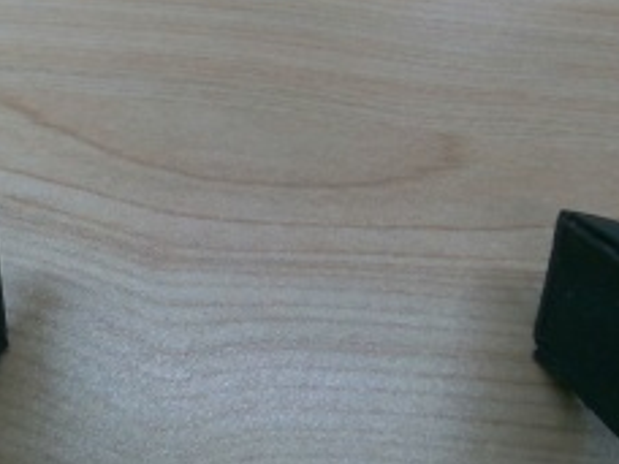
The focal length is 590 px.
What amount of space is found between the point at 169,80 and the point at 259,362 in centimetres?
5.9

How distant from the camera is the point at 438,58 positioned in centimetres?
12.8

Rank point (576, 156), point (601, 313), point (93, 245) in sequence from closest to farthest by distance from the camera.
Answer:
point (601, 313) → point (93, 245) → point (576, 156)

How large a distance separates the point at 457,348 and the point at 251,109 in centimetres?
5.8

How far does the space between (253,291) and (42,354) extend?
36 mm

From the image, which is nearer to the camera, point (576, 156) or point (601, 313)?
point (601, 313)

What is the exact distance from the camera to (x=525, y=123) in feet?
0.41

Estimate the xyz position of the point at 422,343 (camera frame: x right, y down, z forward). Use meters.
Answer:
(0.018, 0.018, 0.102)

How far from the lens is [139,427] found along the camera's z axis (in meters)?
0.09

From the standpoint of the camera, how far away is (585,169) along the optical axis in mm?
121

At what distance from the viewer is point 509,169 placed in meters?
0.12

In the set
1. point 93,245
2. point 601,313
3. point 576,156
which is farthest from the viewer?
point 576,156

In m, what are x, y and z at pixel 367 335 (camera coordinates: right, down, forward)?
(0.009, 0.017, 0.101)

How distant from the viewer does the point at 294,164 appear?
112mm

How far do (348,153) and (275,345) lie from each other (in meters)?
0.04

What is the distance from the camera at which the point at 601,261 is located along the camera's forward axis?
0.254ft

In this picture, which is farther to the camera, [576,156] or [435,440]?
[576,156]

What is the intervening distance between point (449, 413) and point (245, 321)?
0.114 feet

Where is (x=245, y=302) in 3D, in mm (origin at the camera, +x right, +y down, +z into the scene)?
(-11, 12, 100)

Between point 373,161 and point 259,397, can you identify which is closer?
point 259,397

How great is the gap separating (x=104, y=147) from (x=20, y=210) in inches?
0.77

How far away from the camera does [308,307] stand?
3.99 inches

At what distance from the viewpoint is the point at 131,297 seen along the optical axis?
9.7cm
